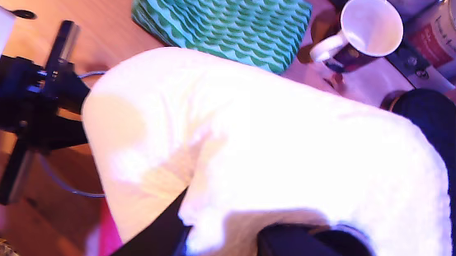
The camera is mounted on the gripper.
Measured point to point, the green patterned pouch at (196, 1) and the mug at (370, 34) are 23 cm apart.
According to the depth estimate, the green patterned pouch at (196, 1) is 50 cm from the camera.
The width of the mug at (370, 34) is 6 cm.
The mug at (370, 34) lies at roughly 46 cm from the camera.
